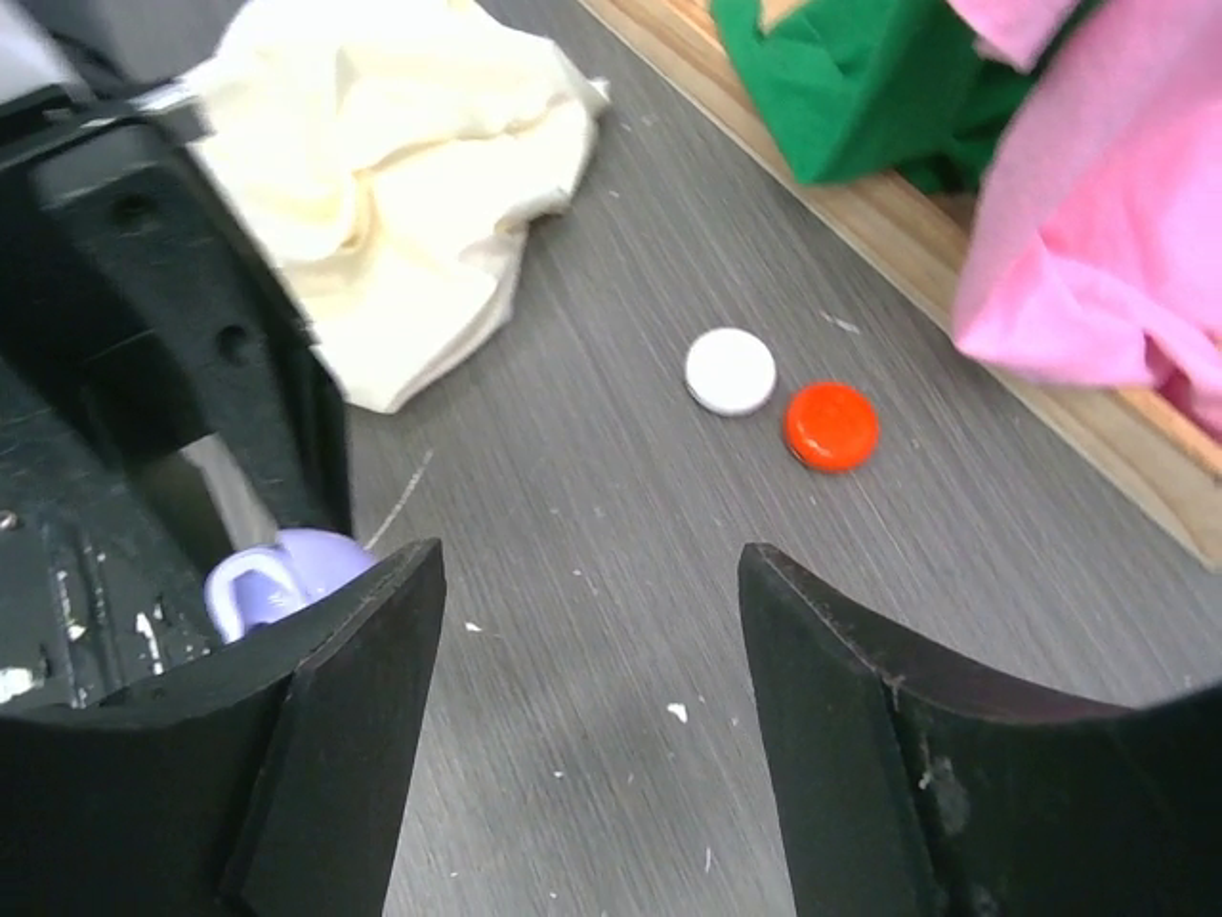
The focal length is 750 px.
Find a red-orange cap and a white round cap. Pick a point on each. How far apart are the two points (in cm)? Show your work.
Red-orange cap: pixel (829, 415), depth ≈ 39.5 cm
White round cap: pixel (732, 367), depth ≈ 40.5 cm
Difference across the image ≈ 5.6 cm
Depth difference = 40.5 − 39.5 = 1.0 cm
Straight-line distance = √(difference across the image² + depth difference²) = √(5.6² + 1.0²) = 5.7 cm
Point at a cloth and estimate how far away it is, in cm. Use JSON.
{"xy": [388, 148], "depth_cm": 38.0}
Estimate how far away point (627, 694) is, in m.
0.358
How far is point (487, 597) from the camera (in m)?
0.371
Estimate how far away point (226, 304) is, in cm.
15.5
